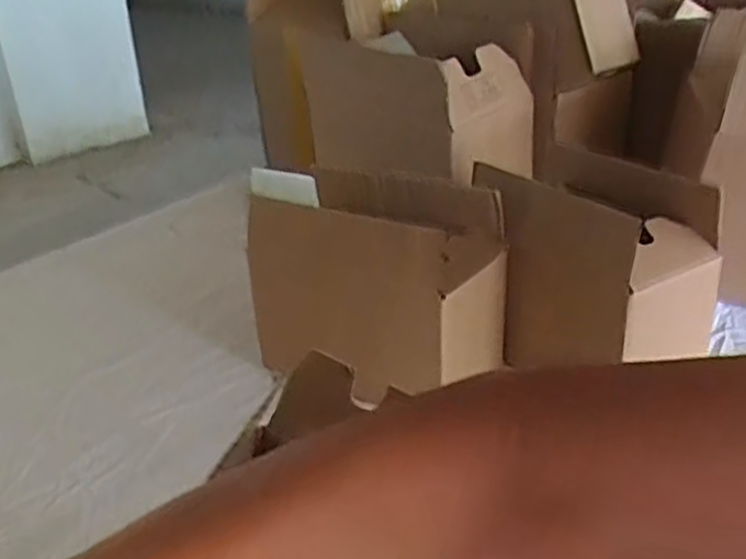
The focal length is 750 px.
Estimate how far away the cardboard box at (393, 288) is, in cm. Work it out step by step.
Endpoints: (251, 288), (506, 288)
Physical span ≈ 20.7 cm
Apparent span = 506 − 251 = 255 px
Distance from the camera = focal length × physical span ÷ apparent span = 750 × 20.7 ÷ 255 = 60.9 cm
